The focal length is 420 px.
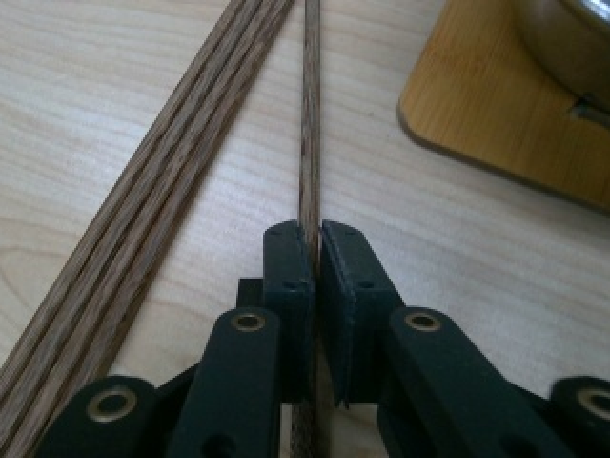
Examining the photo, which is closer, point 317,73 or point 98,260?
point 98,260

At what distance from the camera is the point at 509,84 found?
130 mm

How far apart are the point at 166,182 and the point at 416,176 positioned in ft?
0.242

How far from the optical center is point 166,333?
0.111 meters

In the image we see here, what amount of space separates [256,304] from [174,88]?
0.291ft

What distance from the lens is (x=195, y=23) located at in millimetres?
143

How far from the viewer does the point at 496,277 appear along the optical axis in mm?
116

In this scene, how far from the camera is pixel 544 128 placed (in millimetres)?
125

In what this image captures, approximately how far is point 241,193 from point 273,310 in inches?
2.25

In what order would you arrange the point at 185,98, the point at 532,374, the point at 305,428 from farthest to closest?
1. the point at 185,98
2. the point at 532,374
3. the point at 305,428

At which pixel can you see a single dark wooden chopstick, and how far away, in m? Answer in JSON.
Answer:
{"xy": [309, 115], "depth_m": 0.131}

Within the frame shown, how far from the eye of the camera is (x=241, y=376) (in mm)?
56

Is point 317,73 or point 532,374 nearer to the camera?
point 532,374

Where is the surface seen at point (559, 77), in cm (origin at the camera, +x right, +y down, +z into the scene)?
(7.3, -4.3, 12.4)

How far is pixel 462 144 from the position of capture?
12.4 cm

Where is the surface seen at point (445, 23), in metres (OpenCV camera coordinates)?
(0.045, -0.067, 0.137)

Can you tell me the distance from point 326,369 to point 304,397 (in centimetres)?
1.4

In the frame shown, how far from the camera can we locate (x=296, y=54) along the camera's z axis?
139mm
